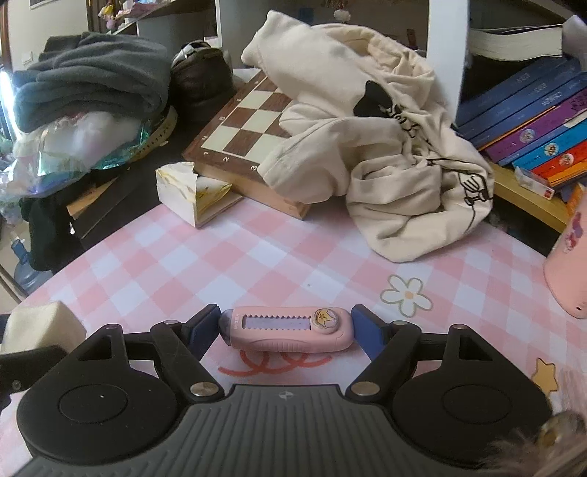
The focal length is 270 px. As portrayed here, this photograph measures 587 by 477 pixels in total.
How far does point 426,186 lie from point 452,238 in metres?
0.050

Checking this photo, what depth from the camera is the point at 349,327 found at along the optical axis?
0.131 meters

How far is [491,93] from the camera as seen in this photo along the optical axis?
0.224m

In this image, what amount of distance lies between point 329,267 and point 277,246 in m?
0.046

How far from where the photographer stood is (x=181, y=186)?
0.757 feet

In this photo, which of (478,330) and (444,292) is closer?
(478,330)

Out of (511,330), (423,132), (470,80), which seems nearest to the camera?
(511,330)

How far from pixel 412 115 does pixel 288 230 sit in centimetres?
14.7

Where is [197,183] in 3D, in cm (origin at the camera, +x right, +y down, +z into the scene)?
(-8.0, -5.7, 24.0)

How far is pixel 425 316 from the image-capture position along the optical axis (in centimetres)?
16.7

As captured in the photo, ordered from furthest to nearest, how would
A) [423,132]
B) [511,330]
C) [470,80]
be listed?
[470,80] > [423,132] > [511,330]

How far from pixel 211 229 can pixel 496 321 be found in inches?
9.88

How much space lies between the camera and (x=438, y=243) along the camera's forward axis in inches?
7.89

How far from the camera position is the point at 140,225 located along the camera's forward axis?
0.248 m

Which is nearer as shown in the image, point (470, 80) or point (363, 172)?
point (363, 172)

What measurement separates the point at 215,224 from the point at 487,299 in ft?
0.803

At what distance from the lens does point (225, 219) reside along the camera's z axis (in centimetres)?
24.8

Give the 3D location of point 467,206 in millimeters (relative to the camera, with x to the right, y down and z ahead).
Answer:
(166, -35, 208)

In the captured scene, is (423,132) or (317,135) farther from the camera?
(423,132)

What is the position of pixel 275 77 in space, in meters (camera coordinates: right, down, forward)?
(-0.007, -0.139, 0.198)

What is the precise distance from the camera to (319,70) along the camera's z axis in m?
0.182

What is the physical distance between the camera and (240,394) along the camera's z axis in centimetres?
5.4

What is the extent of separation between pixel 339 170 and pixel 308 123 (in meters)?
0.043
